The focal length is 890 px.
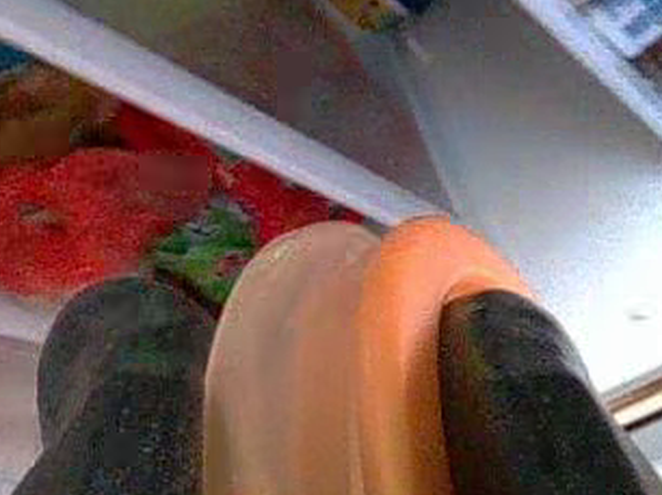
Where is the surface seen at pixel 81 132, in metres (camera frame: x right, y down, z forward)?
(-0.151, -0.069, 0.529)

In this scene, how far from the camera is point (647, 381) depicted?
586 mm

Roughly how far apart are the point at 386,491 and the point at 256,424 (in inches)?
0.56

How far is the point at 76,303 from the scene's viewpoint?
4.18 inches

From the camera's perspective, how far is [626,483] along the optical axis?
64 mm

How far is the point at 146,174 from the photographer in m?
0.542

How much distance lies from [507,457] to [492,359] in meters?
0.011

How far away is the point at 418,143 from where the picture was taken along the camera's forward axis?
70.0cm

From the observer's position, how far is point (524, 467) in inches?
2.54

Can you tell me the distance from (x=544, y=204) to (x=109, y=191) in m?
0.306

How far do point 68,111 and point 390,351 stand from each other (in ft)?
1.571

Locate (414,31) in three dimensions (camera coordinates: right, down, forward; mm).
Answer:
(66, -172, 725)

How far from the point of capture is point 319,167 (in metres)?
0.456

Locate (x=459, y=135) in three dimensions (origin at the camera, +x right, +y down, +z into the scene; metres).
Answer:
(0.098, -0.084, 0.688)

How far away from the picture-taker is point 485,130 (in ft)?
2.221

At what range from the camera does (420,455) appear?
2.84 inches
